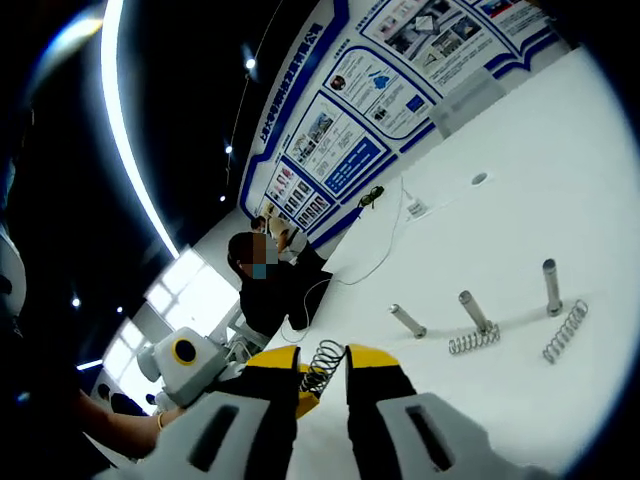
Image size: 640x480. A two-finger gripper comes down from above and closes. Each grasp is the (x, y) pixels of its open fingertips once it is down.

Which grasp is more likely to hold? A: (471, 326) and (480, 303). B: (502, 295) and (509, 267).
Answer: A

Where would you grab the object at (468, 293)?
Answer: [[470, 331], [482, 299]]

